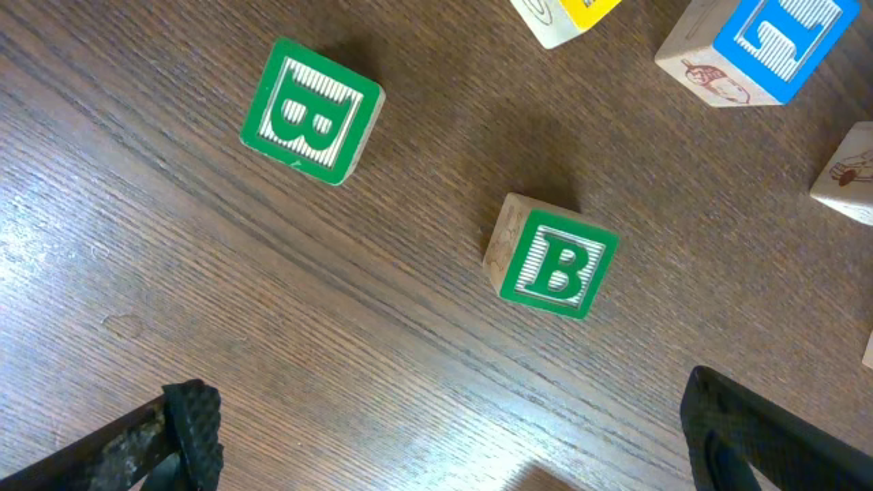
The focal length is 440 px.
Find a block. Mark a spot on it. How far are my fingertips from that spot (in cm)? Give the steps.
Where the fingertips would meet: at (432, 403), depth ≈ 9.5 cm
Block: at (317, 104), depth ≈ 12.0 cm
Ahead = object depth - fingertip depth = 12.0 - 9.5 = 2.5 cm
Right of the fingertips ≈ -3.2 cm
Down from the fingertips ≈ -7.2 cm
Distance = √(ahead² + right² + down²) = √(2.5² + (-3.2)² + (-7.2)²) = 8.3 cm
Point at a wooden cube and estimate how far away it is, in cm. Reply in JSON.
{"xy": [559, 19], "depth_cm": 12.6}
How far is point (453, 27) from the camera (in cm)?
14.4
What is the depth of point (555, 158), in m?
0.16
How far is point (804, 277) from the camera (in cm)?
17.7
